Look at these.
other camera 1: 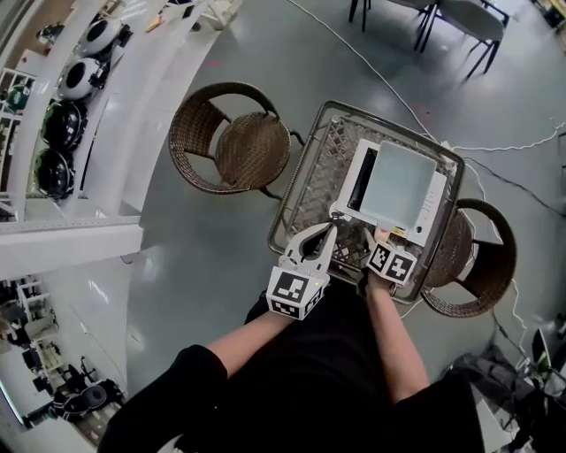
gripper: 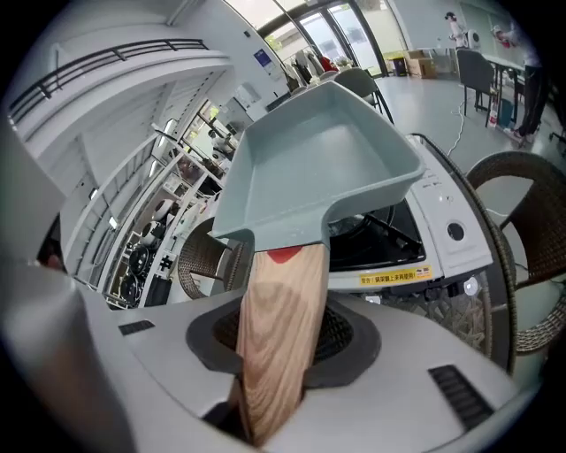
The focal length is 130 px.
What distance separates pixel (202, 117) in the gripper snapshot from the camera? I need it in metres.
3.69 metres
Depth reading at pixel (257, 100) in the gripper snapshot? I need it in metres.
2.93 metres
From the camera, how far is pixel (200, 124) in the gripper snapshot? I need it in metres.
3.94 metres
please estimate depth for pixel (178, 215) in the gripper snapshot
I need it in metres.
1.24 metres
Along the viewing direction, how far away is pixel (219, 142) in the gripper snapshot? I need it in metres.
3.15 metres
